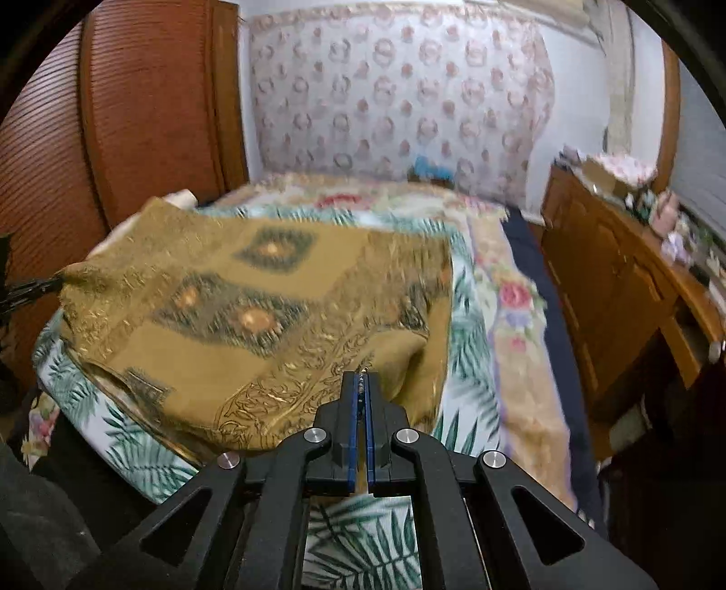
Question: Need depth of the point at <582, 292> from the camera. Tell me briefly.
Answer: 3.8 feet, roughly.

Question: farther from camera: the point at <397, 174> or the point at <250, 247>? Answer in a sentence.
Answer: The point at <397, 174> is further.

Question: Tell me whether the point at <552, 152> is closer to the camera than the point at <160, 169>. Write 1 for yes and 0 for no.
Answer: 0

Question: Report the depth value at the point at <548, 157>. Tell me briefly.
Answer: Maybe 4.9 feet.

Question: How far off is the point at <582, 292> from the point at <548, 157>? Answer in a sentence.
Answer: My estimate is 3.6 feet.

